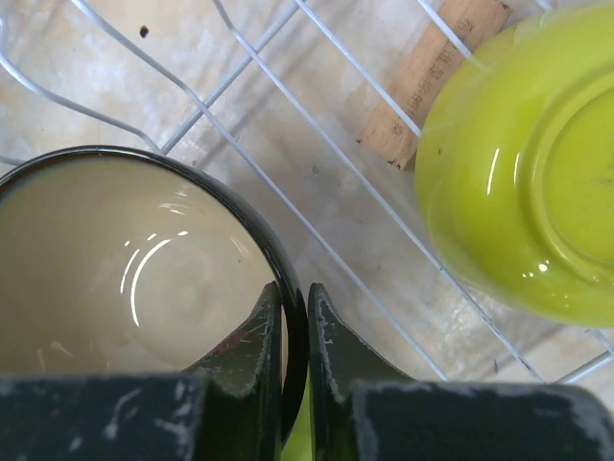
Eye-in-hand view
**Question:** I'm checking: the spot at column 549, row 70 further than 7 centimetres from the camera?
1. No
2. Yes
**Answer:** 2.

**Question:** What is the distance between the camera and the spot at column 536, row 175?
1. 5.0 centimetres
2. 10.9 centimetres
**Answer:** 2.

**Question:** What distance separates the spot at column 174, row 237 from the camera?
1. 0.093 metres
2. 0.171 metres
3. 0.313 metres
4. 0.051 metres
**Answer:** 2.

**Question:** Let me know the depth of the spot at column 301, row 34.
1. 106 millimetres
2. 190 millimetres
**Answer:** 2.

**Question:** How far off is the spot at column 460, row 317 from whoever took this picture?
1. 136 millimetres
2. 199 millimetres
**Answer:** 2.

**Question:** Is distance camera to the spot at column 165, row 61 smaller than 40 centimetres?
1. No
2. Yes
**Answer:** 2.

